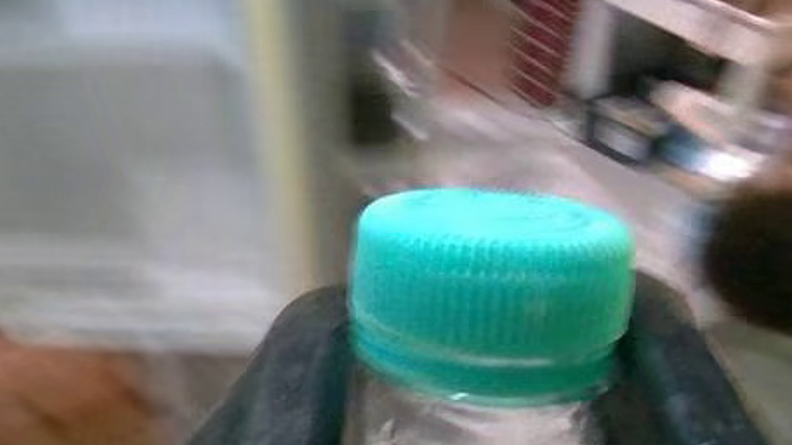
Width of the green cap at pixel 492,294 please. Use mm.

30 mm.

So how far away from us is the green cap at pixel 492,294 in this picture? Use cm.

6.7 cm.

